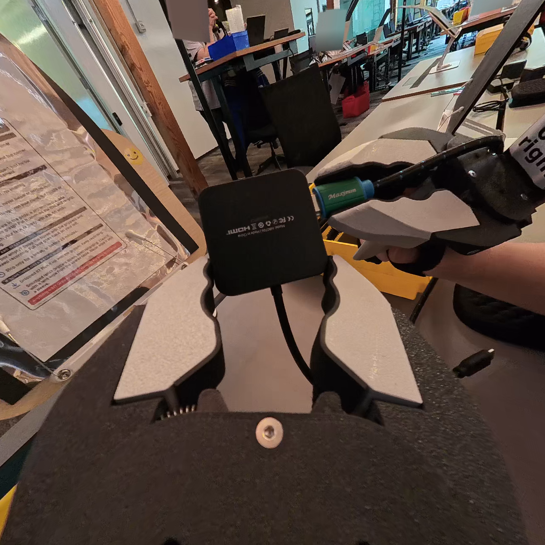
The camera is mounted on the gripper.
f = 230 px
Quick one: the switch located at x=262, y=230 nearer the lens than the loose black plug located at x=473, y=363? Yes
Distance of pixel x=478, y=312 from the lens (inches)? Its depth is about 12.3 inches.
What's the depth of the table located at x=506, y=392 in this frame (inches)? It's 10.1 inches away.
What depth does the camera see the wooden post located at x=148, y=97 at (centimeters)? Roughly 234.6 centimeters.
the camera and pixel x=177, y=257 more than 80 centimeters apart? No
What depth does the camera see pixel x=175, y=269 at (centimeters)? It's roughly 36.4 centimeters from the lens.
